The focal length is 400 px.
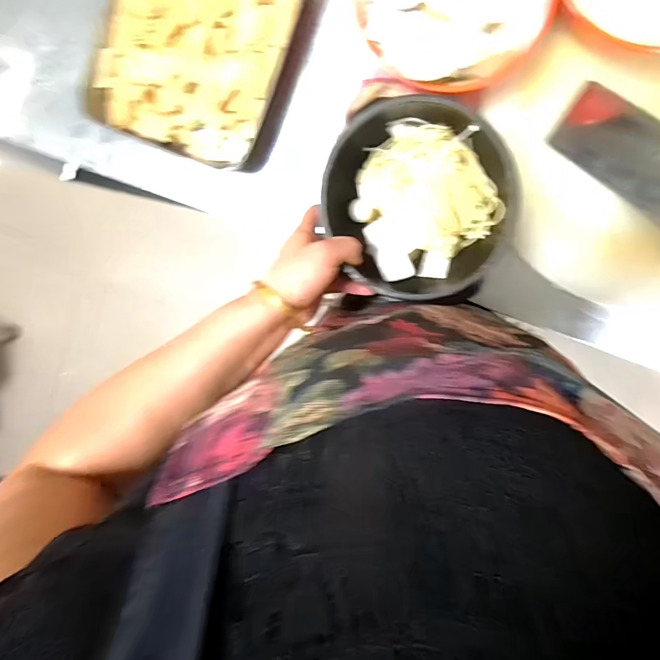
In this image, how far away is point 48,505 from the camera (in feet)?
0.958

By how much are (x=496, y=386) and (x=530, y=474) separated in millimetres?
38

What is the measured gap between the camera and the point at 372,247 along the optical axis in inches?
15.49

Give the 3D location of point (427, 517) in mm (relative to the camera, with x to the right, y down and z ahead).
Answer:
(35, 64, 145)

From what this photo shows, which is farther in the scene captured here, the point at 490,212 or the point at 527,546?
the point at 490,212

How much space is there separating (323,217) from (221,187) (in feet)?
4.252

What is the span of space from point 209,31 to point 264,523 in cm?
47.8

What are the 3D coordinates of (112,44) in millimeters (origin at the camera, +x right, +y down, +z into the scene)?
(-238, -319, 447)

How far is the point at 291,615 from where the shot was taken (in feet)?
0.432

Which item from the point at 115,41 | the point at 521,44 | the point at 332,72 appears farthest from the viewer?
the point at 332,72

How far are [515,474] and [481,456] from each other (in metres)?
0.014

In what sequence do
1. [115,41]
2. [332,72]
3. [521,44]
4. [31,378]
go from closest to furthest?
[521,44] < [115,41] < [332,72] < [31,378]

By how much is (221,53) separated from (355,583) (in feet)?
1.636

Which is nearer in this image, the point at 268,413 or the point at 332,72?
the point at 268,413

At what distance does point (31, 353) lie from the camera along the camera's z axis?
1.437 metres

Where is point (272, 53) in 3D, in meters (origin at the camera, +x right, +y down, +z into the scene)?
(-0.058, -0.293, 0.408)

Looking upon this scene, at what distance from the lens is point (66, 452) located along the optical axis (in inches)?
12.00

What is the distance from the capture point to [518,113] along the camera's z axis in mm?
404

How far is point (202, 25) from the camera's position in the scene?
0.411m

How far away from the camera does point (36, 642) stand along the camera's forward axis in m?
0.132

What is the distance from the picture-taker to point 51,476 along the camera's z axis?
29.6cm

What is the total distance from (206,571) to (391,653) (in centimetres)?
6.0

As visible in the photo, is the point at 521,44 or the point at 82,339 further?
the point at 82,339
